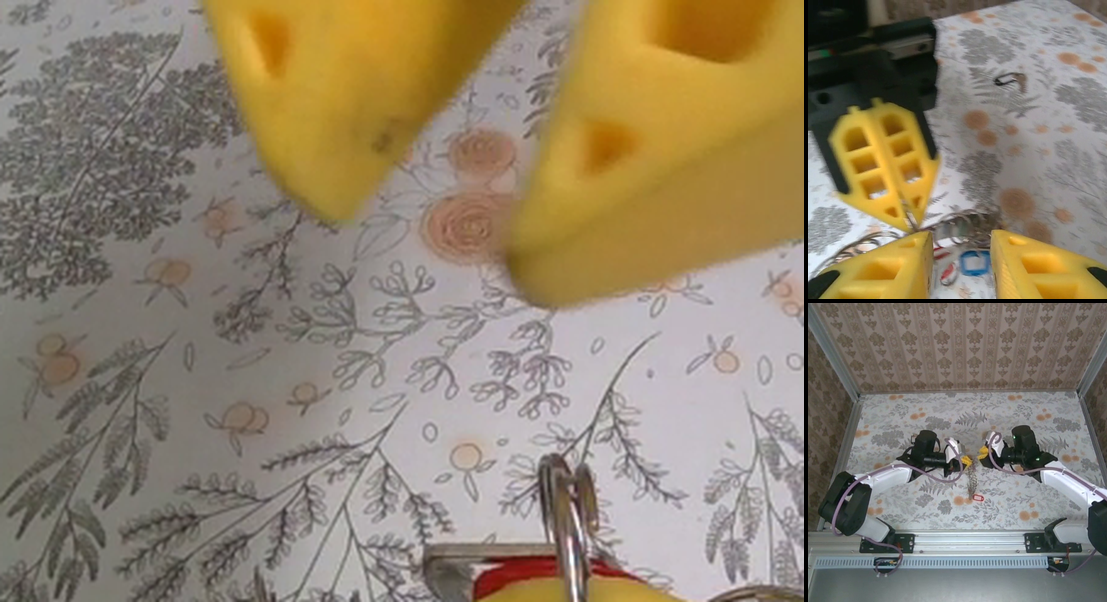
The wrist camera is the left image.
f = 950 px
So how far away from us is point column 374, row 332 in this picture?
31.5 cm
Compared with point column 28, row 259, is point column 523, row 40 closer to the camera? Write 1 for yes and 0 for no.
0
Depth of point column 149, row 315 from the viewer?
32.7 cm
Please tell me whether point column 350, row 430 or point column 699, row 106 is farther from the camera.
Point column 350, row 430
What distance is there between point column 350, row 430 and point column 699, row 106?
22.9 cm
